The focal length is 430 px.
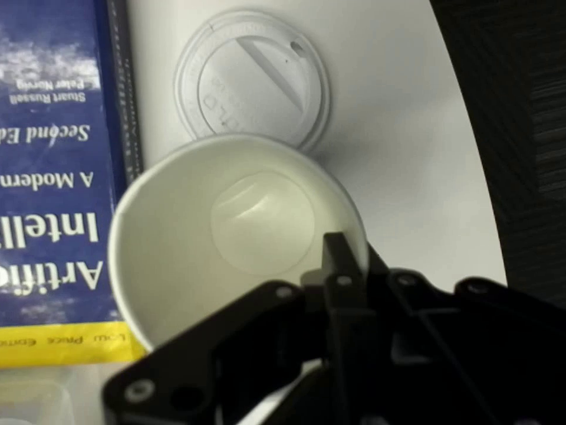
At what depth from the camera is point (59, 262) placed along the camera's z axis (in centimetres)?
20.8

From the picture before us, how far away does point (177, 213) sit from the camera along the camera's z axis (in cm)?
19.1

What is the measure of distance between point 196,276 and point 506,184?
1105 millimetres

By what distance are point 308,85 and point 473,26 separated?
95.8cm

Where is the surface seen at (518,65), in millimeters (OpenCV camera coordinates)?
(560, -349, 1056)

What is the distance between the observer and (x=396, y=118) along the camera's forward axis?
0.876 ft

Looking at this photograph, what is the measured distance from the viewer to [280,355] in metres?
0.123

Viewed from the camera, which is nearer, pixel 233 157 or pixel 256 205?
pixel 233 157

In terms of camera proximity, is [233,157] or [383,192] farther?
[383,192]

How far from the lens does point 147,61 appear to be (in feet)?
0.761

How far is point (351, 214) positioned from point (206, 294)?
0.081 meters

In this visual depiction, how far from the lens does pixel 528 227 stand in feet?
3.776

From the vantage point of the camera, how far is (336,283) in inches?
4.98

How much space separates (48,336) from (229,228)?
0.351ft

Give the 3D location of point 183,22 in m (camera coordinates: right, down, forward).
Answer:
(-0.054, -0.104, 0.235)

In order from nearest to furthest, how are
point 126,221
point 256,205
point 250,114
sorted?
1. point 126,221
2. point 256,205
3. point 250,114

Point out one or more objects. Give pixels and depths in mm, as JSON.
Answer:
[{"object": "cup", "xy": [263, 221], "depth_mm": 217}]

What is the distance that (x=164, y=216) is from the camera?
18.3cm
